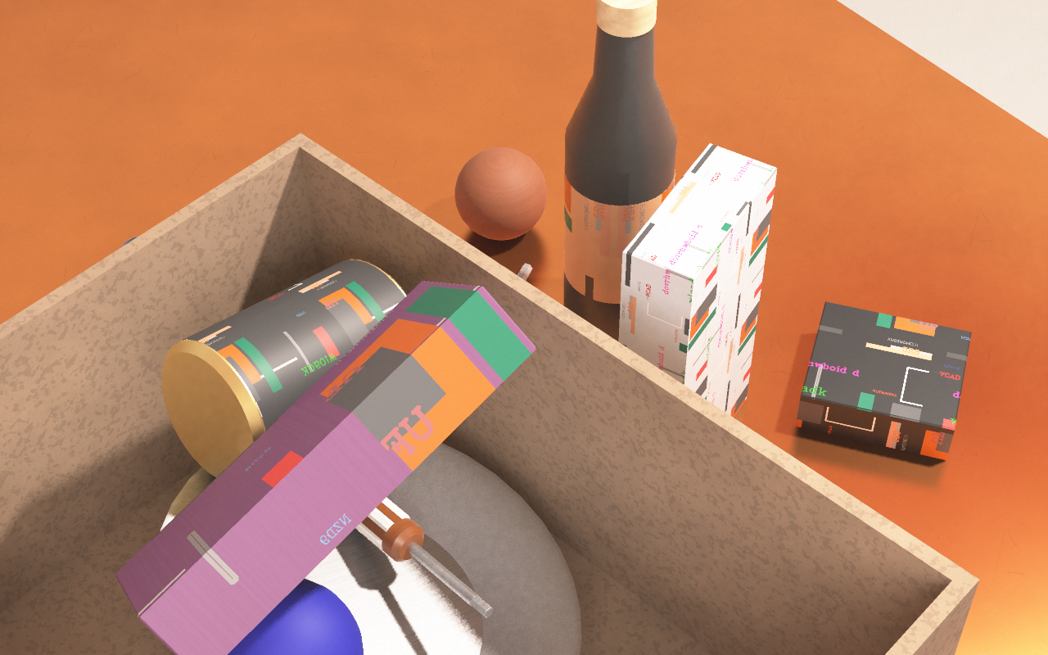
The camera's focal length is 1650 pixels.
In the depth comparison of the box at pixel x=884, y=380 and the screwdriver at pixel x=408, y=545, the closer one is the screwdriver.
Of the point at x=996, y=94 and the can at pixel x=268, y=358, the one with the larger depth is the point at x=996, y=94.
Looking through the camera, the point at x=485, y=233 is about 39.4 inches away.
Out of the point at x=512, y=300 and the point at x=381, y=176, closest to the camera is the point at x=512, y=300.
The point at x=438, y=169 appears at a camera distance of 42.1 inches.
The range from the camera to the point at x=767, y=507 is 27.9 inches.
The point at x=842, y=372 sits 35.8 inches from the camera.
